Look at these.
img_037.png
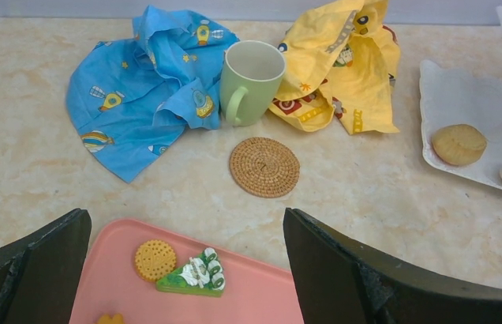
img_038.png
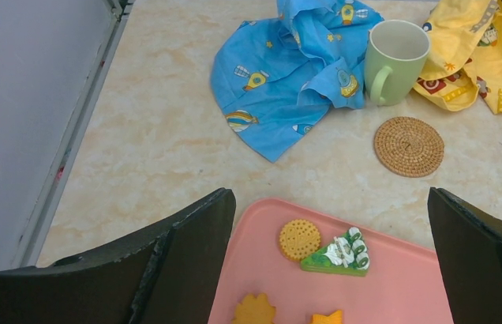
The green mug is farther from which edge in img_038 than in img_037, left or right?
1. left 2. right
1.

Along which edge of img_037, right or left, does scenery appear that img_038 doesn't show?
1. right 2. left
1.

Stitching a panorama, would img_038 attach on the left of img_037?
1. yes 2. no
1.

